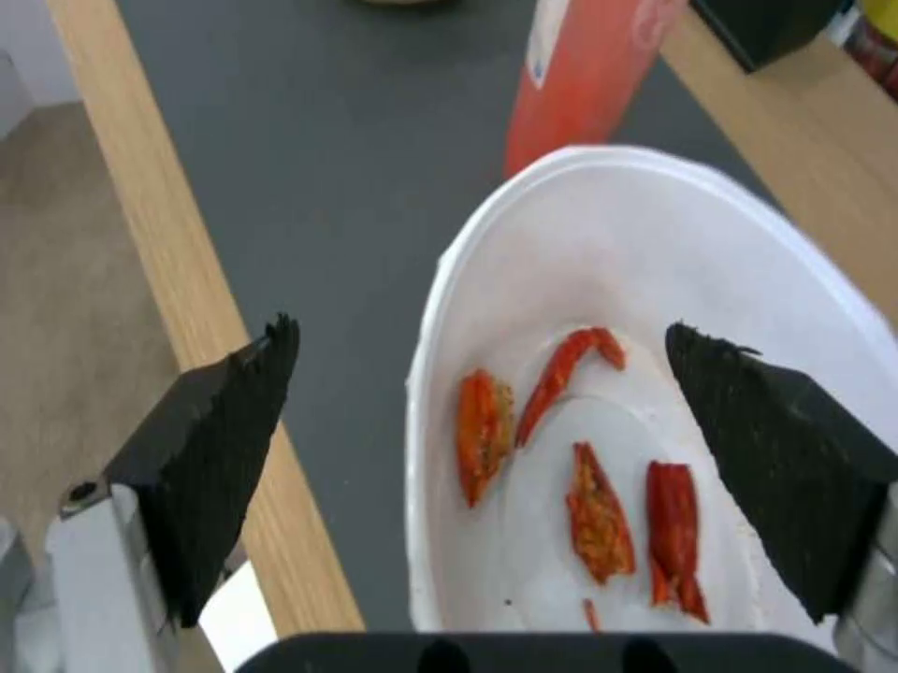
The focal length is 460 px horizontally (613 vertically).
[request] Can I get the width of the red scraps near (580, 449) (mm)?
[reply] Close to 27 millimeters.
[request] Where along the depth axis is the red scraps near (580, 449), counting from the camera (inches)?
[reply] The camera is 10.2 inches from the red scraps near (580, 449).
